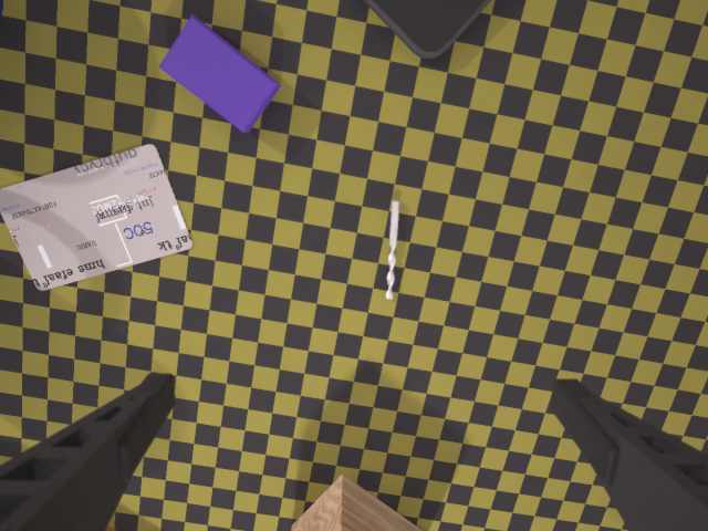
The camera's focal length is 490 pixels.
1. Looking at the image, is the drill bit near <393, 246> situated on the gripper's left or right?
I'd say right.
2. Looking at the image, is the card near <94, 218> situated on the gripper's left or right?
I'd say left.
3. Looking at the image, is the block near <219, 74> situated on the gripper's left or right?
I'd say left.
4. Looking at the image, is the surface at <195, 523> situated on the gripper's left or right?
I'd say left.
